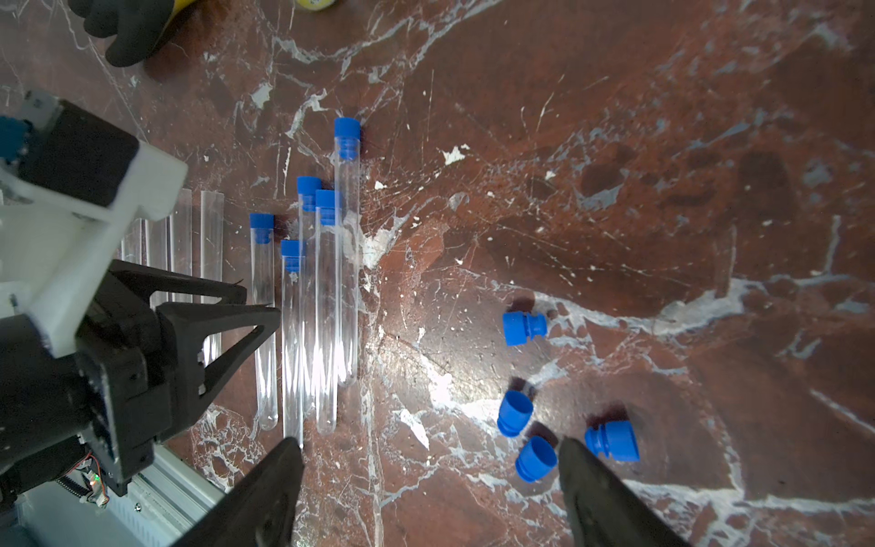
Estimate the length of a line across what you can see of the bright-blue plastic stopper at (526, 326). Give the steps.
Real size ~ 2.1 cm
Edges: (503, 330), (546, 324)
Apparent size = sqrt((546 - 503)**2 + (330 - 324)**2) = 43 px
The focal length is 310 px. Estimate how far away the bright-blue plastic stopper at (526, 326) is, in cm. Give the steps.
Depth = focal length * real size / apparent size = 310 * 2.1 / 43 = 15.1 cm
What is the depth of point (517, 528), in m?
0.178
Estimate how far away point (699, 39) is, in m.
0.124
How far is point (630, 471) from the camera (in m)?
0.151
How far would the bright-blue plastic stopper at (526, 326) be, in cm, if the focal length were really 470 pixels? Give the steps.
Depth = focal length * real size / apparent size = 470 * 2.1 / 43 = 23.0 cm
